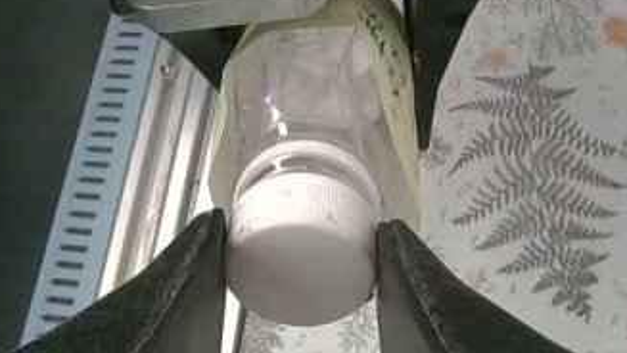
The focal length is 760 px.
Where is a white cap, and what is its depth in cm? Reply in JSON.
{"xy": [300, 246], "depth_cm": 13.6}
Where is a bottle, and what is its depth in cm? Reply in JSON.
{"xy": [317, 150], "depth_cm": 15.0}
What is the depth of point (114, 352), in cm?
8.2
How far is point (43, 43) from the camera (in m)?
0.535
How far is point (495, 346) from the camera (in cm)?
8.4
